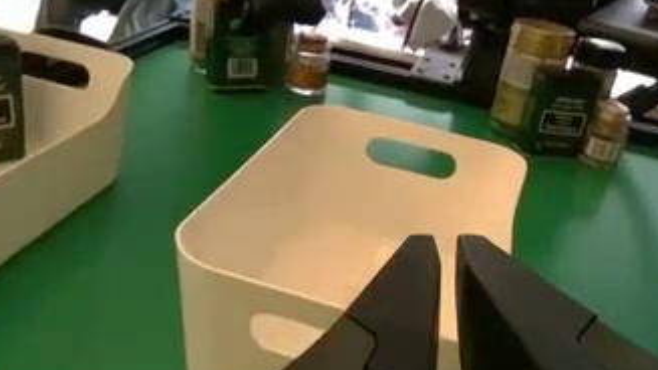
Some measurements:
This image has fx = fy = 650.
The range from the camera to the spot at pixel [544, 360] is 64 mm.
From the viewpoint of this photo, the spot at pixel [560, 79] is 571 mm away.
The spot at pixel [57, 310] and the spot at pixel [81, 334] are 23 mm apart.
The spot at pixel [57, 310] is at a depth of 338 mm.
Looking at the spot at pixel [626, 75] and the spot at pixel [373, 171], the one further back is the spot at pixel [626, 75].
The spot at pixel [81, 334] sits 326 mm from the camera.
